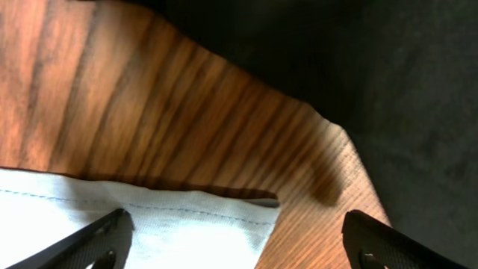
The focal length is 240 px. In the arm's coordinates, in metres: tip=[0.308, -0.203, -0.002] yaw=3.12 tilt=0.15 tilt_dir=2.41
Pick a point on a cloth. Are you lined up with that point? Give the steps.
Cloth: pixel (202, 230)
Spot straight below the gripper: (235, 216)
Error right in the image ≈ -0.014 m
Error up in the image ≈ -0.008 m
Image right, in the arm's axes = (cos(yaw), sin(yaw)) = (cos(3.12), sin(3.12)) = (-1.000, 0.022)
Image up, in the arm's axes = (-sin(yaw), cos(yaw)) = (-0.022, -1.000)
Move = error right × image right + error up × image up = -0.014 × (-1.000, 0.022) + (-0.008) × (-0.022, -1.000) = (0.014, 0.008) m
New position = tip + move = (0.308, -0.203) + (0.014, 0.008) = (0.322, -0.195) m
Length of the move = √(0.014² + 0.008²) = 0.016 m
Lined up (within 0.02 m)? 0.016 < 0.02, so yes
